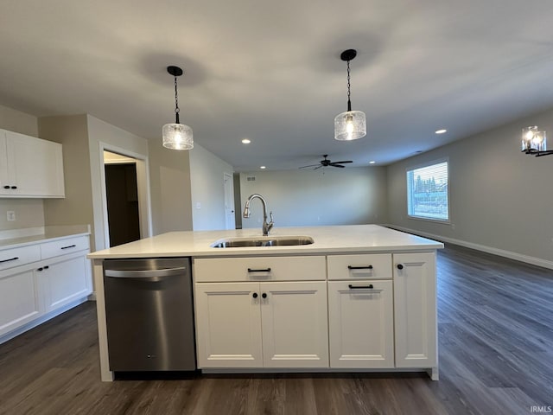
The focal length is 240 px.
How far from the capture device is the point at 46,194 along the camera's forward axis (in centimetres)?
285

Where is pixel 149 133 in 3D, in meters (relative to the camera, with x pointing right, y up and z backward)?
(-2.05, 1.20, -3.88)

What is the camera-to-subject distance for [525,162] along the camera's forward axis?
12.7 feet

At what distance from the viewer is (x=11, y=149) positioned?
8.27ft

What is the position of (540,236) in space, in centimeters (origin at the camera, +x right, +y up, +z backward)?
(410, -45, -372)

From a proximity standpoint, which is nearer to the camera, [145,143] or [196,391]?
[196,391]

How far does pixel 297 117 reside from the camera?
3396mm

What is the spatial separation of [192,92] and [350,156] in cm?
514

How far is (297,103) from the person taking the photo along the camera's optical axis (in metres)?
2.91

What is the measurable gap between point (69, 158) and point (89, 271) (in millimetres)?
1466

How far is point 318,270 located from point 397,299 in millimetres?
528

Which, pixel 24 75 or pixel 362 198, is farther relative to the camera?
pixel 362 198

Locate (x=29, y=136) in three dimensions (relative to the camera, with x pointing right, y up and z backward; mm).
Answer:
(-2921, 844, -2836)

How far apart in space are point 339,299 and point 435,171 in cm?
632

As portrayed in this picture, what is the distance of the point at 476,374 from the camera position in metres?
1.59

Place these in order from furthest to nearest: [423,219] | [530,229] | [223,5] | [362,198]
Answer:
[362,198] → [423,219] → [530,229] → [223,5]

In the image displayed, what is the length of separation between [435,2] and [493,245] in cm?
486

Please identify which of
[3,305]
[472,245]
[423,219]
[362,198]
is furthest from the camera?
[362,198]

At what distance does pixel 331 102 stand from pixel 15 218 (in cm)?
396

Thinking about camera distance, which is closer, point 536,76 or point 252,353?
point 252,353

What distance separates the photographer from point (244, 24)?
1.62m

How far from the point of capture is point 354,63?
2102mm

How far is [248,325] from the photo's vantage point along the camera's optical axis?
160 cm
